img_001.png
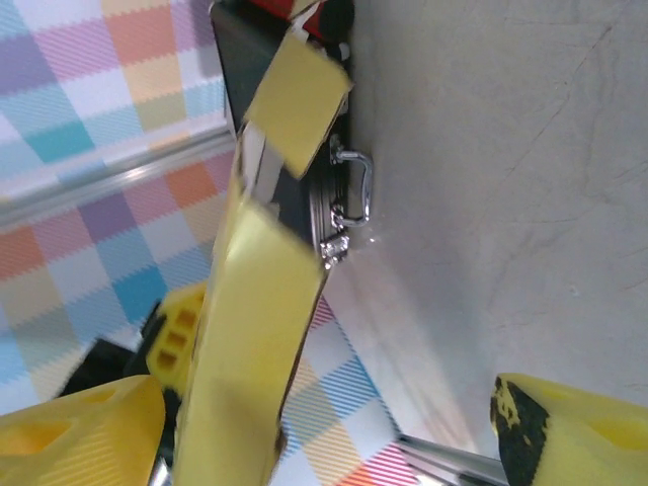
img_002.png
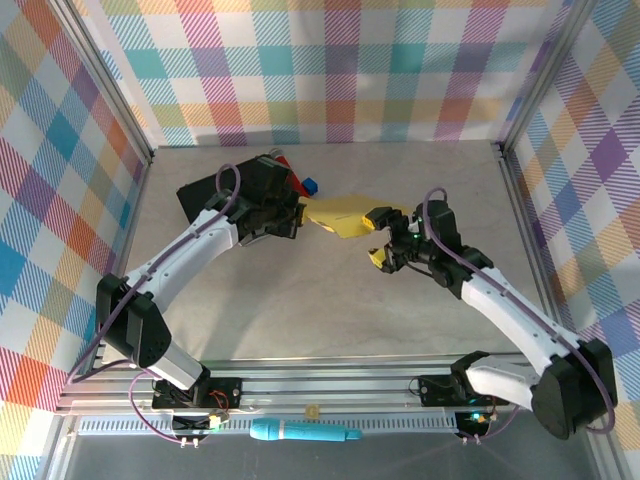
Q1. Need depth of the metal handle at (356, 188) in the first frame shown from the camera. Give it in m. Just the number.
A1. 0.463

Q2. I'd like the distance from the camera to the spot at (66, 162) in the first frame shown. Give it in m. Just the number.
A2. 0.721

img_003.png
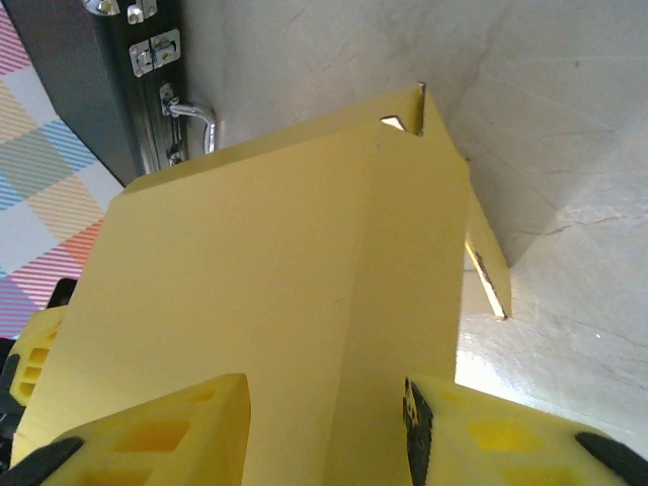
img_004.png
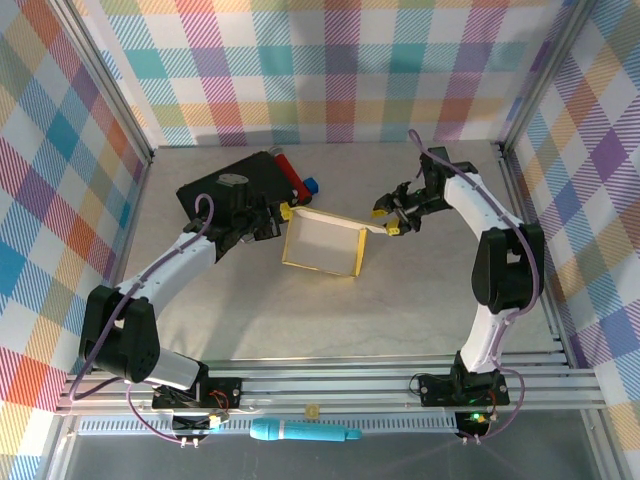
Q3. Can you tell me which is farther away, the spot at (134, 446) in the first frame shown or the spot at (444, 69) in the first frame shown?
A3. spot at (444, 69) in the first frame shown

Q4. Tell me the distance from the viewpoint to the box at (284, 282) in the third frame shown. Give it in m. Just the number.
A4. 0.118

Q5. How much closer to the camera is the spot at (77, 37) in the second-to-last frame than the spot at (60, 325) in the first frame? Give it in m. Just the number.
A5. 0.419

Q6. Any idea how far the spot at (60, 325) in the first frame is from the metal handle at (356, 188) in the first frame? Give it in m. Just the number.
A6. 0.602

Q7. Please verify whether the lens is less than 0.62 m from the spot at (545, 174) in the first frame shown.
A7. yep

